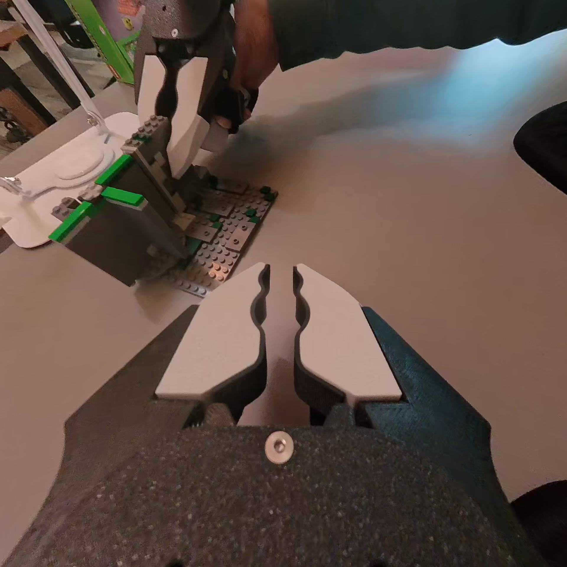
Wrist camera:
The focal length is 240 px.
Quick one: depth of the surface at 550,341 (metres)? 0.147 m
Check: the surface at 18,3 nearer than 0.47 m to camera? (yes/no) yes
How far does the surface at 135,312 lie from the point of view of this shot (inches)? 7.9 in
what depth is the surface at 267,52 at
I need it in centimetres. 23.3 cm
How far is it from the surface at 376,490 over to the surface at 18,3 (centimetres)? 45.6 cm
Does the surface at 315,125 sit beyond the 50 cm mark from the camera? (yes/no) no
